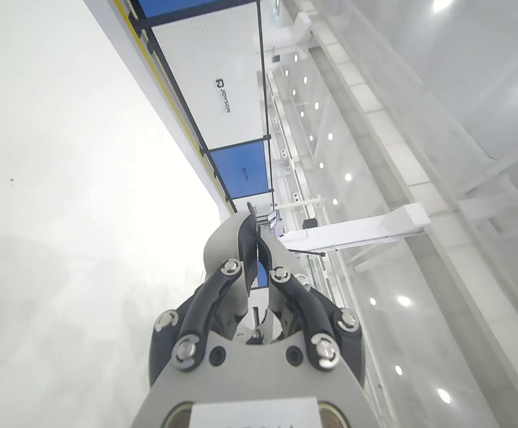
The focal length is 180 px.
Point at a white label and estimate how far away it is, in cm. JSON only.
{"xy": [292, 412], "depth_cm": 4.6}
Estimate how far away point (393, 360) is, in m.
3.490
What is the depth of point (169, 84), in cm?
153.5
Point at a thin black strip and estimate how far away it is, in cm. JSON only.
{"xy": [265, 137], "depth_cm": 199.9}
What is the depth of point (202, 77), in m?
1.471
